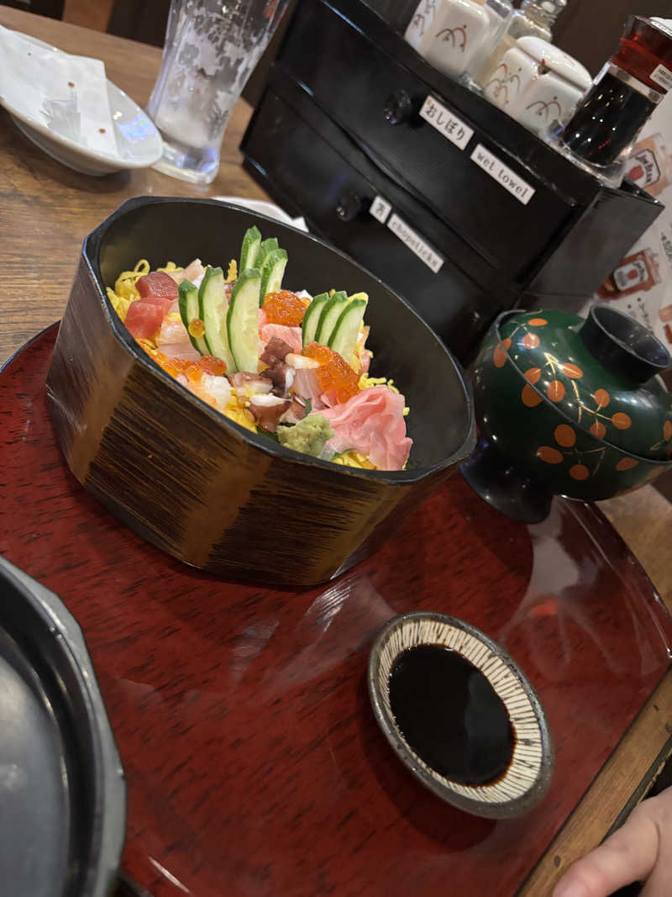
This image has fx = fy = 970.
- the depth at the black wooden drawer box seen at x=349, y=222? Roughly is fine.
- 0.69 m
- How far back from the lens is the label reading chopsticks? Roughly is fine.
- 0.65 m
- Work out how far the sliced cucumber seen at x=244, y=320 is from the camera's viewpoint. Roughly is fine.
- 0.45 m
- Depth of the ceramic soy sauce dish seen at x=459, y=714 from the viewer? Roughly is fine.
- 0.42 m
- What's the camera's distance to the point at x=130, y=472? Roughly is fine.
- 0.39 m
